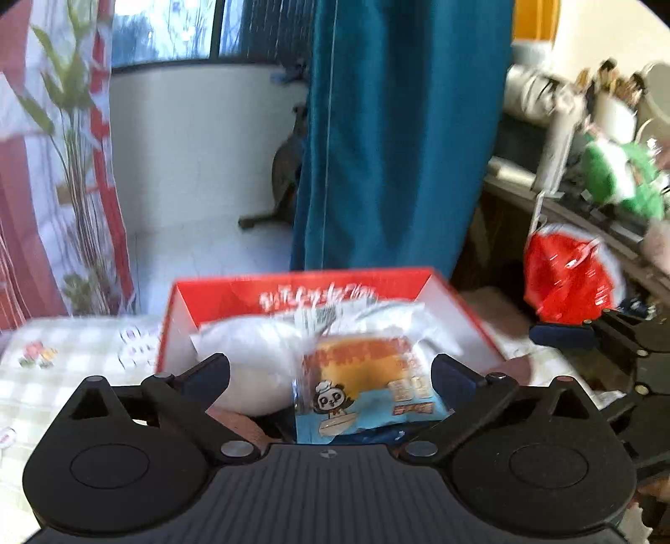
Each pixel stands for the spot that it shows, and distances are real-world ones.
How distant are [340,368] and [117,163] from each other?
1.86 m

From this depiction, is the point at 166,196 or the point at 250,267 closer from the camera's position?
the point at 250,267

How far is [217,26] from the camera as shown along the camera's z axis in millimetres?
1332

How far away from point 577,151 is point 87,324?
0.93 metres

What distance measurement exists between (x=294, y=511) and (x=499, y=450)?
44mm

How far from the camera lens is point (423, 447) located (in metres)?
0.06

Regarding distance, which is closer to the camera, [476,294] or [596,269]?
[596,269]

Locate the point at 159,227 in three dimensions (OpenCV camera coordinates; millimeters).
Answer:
(-1064, -345, 1743)

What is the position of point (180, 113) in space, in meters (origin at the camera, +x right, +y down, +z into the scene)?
(-0.841, -0.957, 1.440)

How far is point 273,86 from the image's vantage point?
159.2 cm

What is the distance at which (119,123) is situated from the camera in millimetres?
1293

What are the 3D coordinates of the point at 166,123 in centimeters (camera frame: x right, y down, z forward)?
(-92.4, -90.1, 143.2)

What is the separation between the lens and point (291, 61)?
54.05 inches

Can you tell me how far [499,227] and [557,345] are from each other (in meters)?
0.58

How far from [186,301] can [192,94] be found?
5.466 feet

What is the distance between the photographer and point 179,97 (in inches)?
54.57

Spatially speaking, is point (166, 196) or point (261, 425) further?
point (166, 196)

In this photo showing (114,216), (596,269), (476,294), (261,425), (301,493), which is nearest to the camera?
(301,493)

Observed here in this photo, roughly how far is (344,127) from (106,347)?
448mm

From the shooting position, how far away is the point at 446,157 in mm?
394

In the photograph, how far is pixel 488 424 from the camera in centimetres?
6.7

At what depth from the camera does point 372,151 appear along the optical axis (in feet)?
1.31

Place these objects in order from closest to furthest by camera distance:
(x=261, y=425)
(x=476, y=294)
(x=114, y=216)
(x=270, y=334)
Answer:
(x=261, y=425)
(x=270, y=334)
(x=476, y=294)
(x=114, y=216)
